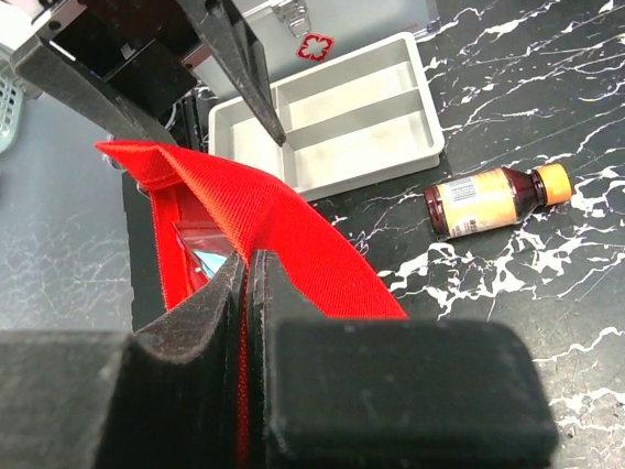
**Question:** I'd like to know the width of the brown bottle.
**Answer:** The brown bottle is approximately 4.1 cm in width.

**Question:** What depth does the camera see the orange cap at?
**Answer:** The camera depth at the orange cap is 30.8 cm.

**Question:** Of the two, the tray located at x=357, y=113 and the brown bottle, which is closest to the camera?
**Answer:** Of the tray located at x=357, y=113 and the brown bottle, nearest the camera position is the brown bottle.

